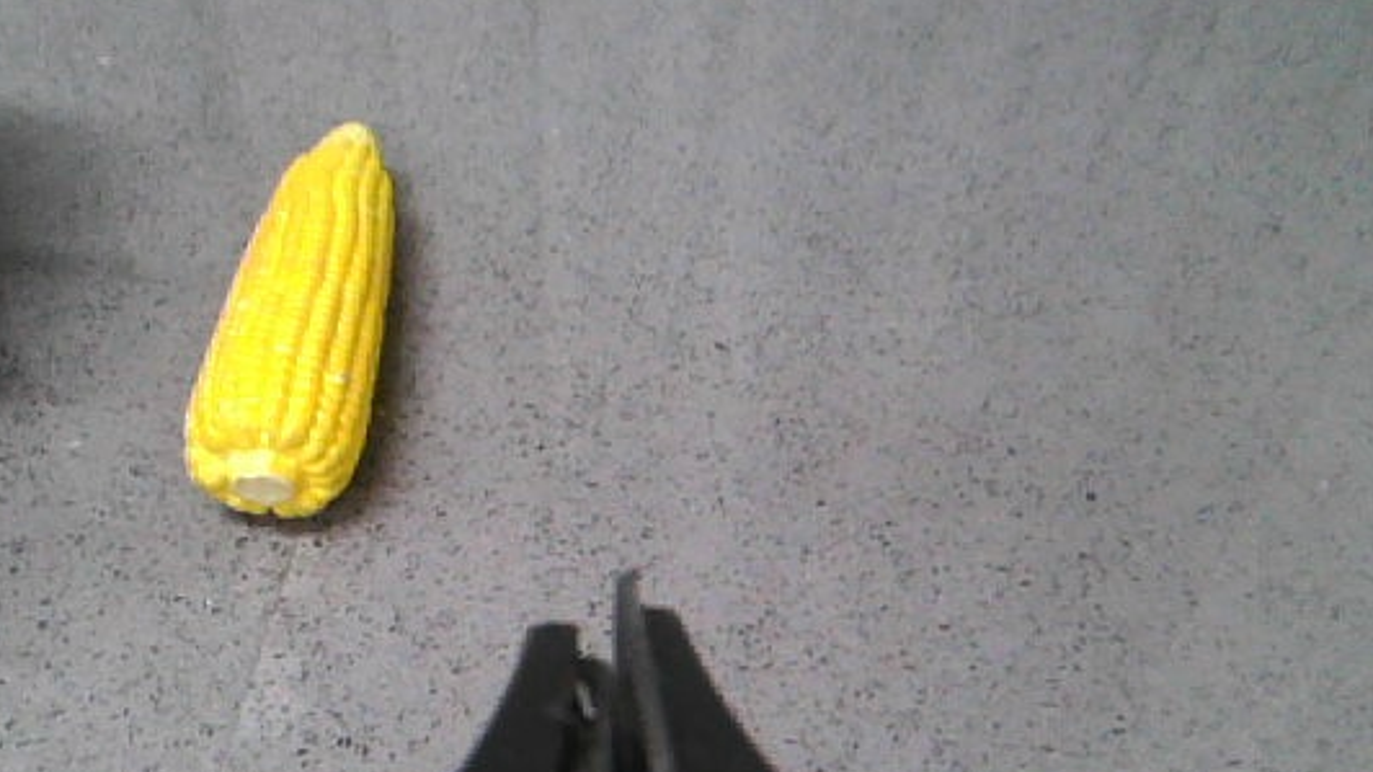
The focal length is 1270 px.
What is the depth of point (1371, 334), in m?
0.45
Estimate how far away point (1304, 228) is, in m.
0.49
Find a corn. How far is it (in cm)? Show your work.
Position in the image: (285, 386)
Edges: (229, 299), (381, 337)
Size in pixels = √((381 - 229)² + (337 - 299)²) = 157 px
Real size ≈ 4.7 cm
Depth = focal length · real size / size in pixels = 1270 · 4.7 / 157 = 38.0 cm
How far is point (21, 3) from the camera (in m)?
0.60
